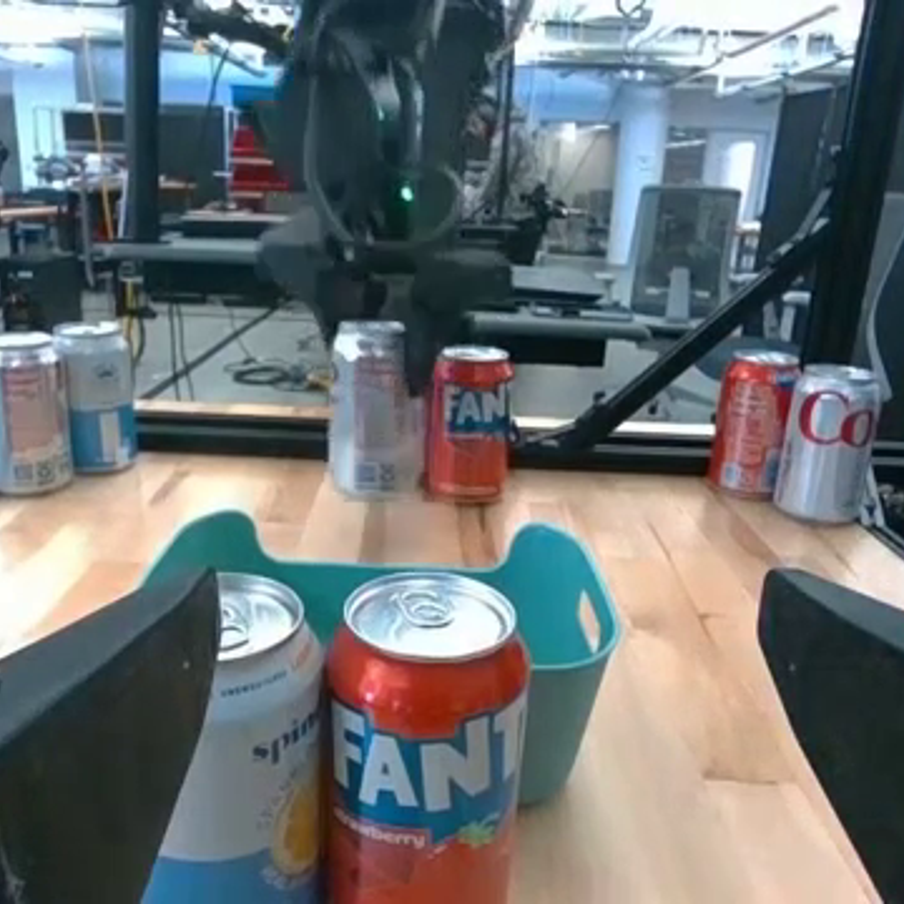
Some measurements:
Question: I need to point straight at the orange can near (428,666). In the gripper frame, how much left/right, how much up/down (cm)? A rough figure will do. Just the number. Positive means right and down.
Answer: -1, 8

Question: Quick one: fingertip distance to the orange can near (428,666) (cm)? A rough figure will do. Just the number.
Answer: 12

